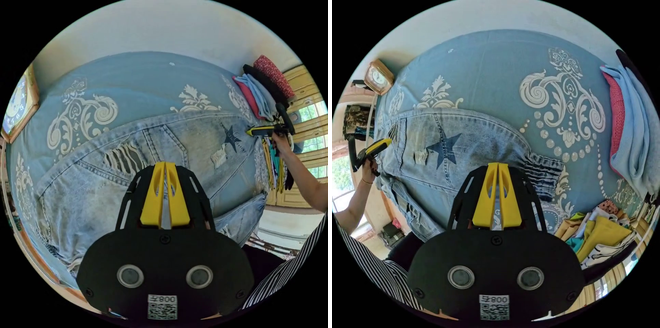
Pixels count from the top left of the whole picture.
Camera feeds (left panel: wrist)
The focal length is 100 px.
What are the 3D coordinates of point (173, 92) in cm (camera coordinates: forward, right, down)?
(26.2, 2.7, -24.4)

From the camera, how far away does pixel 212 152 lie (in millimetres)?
285

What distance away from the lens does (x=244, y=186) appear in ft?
1.11

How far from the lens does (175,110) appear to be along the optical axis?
258mm

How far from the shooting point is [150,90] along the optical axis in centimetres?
24.0

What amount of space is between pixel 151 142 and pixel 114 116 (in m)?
0.12

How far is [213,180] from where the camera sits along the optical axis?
279mm

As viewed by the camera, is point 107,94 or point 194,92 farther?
point 194,92

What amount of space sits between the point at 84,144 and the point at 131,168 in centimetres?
13.2

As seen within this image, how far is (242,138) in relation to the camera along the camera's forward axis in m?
0.35

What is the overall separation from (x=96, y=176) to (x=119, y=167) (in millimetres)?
58

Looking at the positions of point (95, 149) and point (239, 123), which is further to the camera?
point (239, 123)

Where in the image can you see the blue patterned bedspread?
(136, 78)

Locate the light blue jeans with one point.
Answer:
[102,177]

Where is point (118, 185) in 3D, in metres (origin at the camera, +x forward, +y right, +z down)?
(0.190, -0.100, 0.039)

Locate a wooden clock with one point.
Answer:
(19,102)

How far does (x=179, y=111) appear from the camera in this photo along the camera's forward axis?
26.2 cm

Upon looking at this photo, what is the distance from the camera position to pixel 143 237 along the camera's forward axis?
48 mm

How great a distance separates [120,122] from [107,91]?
125 millimetres
